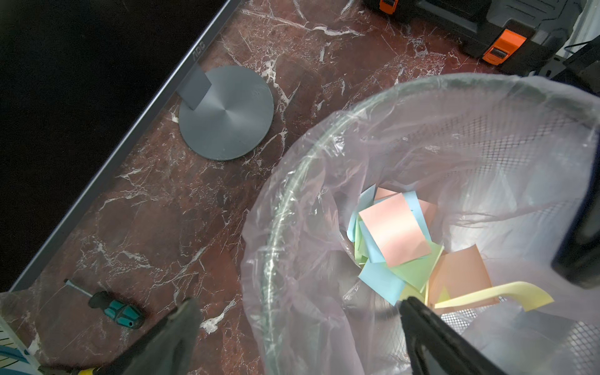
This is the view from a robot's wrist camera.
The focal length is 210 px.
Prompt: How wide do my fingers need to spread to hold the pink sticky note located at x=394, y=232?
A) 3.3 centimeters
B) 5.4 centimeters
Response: B) 5.4 centimeters

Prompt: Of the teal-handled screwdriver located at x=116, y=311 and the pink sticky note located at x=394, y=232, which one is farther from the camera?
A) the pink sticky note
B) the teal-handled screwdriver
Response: B) the teal-handled screwdriver

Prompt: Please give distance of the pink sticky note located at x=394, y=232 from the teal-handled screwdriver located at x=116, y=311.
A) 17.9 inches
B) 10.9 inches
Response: A) 17.9 inches

